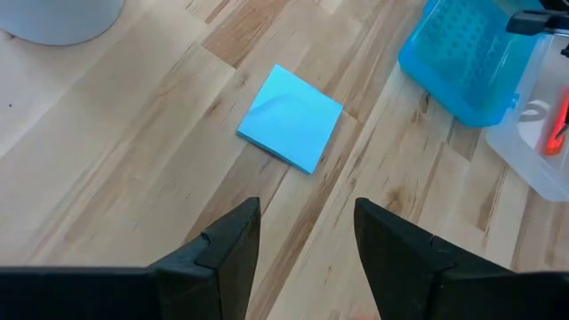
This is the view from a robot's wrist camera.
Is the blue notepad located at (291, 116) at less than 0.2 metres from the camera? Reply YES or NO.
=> NO
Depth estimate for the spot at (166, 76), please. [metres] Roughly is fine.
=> 0.24 metres
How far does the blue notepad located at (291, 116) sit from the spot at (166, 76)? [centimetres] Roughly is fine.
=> 11 centimetres
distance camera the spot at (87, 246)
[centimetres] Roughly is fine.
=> 20 centimetres
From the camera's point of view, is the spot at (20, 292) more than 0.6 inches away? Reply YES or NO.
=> YES
